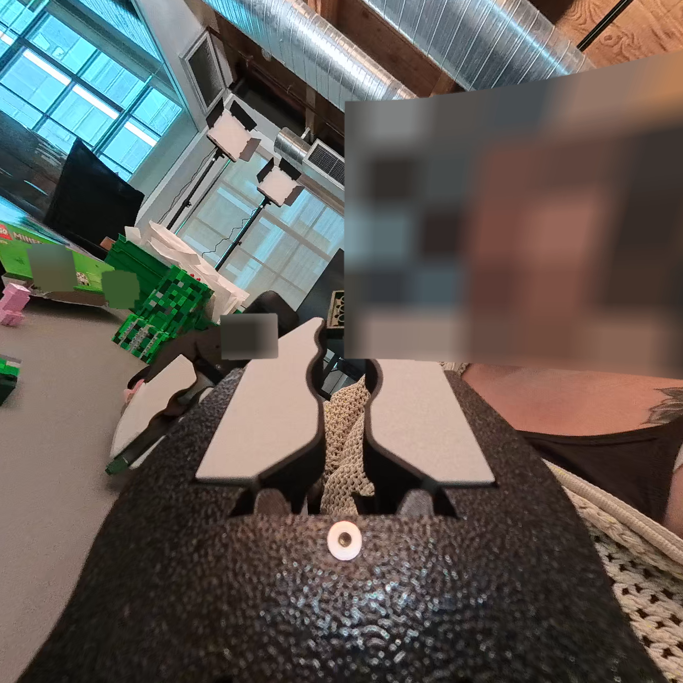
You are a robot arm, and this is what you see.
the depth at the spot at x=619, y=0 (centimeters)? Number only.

156.5

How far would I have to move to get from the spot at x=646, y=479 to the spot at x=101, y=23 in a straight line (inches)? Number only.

245.9

